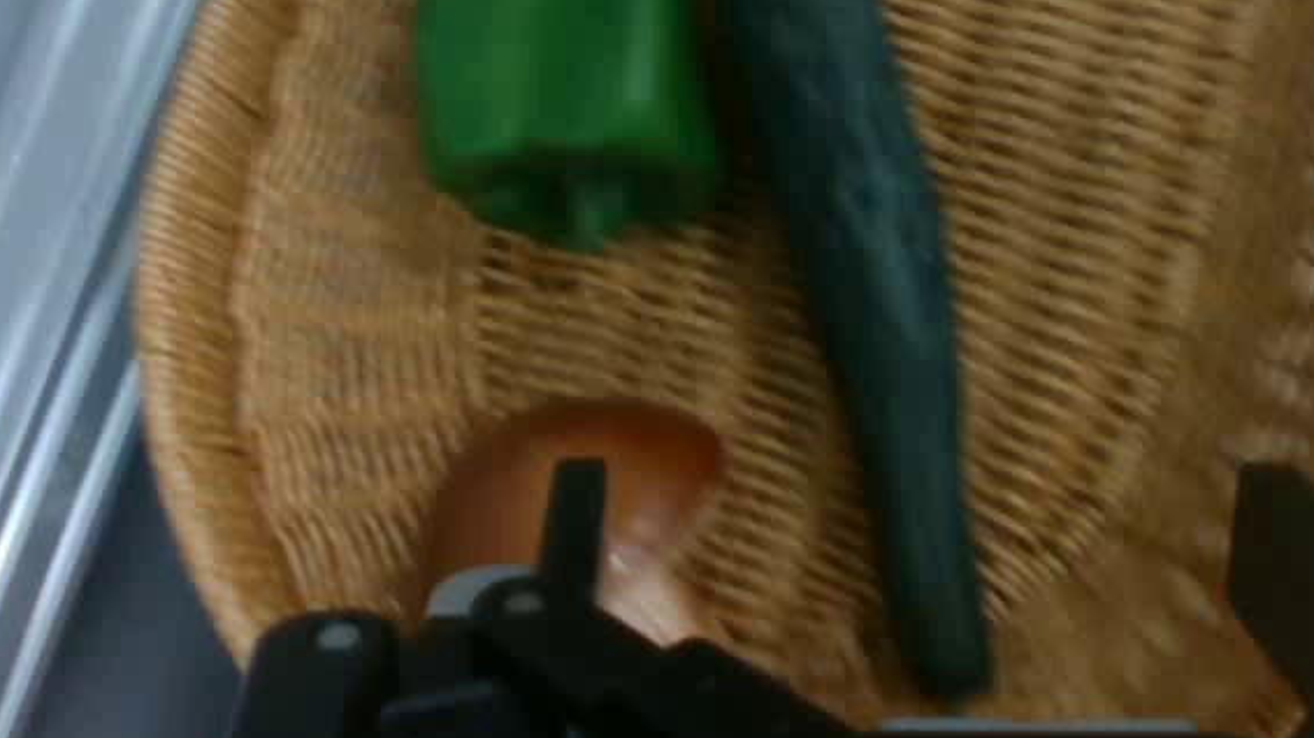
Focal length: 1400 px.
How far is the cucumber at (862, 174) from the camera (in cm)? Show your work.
Physical span ~ 3.2 cm
Edge pixels: (775, 199), (923, 158)
Apparent span = sqrt((923 - 775)**2 + (199 - 158)**2) = 154 px
Depth = focal length * physical span / apparent span = 1400 * 3.2 / 154 = 29.1 cm
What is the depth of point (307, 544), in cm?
32.2
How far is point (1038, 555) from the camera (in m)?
0.311
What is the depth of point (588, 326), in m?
0.345
